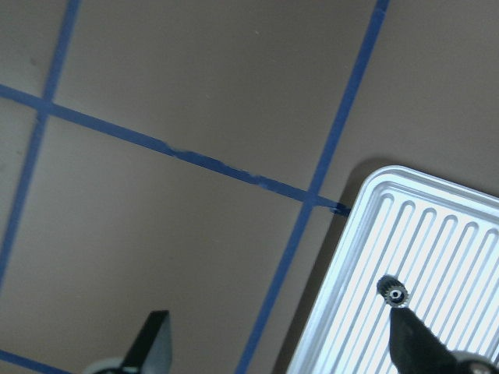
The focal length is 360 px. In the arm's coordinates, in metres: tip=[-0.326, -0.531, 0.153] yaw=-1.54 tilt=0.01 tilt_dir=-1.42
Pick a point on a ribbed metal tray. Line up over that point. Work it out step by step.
Ribbed metal tray: at (423, 229)
Spot straight below the gripper: (264, 235)
Error right in the picture ≈ 0.138 m
Error up in the picture ≈ 0.003 m
Picture right, in the arm's axes = (cos(yaw), sin(yaw)) = (cos(-1.54), sin(-1.54)) = (0.031, -1.000)
Picture up, in the arm's axes = (-sin(yaw), cos(yaw)) = (1.000, 0.031)
Move = error right · picture right + error up · picture up = 0.138 · (0.031, -1.000) + 0.003 · (1.000, 0.031) = (0.007, -0.138) m
Target = tip + move = (-0.326, -0.531) + (0.007, -0.138) = (-0.319, -0.669) m
Distance to move = √(0.007² + (-0.138)²) = 0.138 m
Lined up to begin with (within 0.02 m)? 0.138 ≥ 0.02, so no
